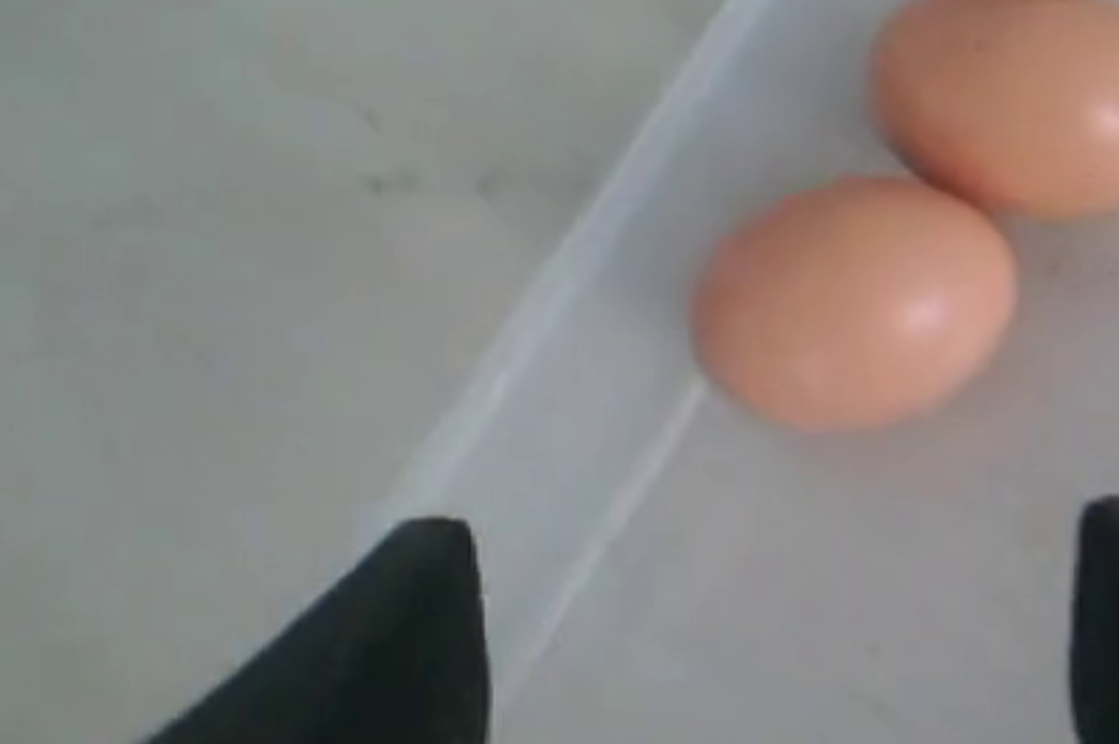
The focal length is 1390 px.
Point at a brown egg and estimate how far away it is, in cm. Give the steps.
Location: (852, 305)
Endpoints: (694, 304), (1013, 304)
Size in the image = 1013 - 694 = 319 px
Real size ≈ 5.5 cm
Depth = focal length · real size / size in the image = 1390 · 5.5 / 319 = 24.0 cm
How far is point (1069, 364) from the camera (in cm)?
25.6
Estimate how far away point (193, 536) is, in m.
0.301
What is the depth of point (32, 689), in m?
0.299
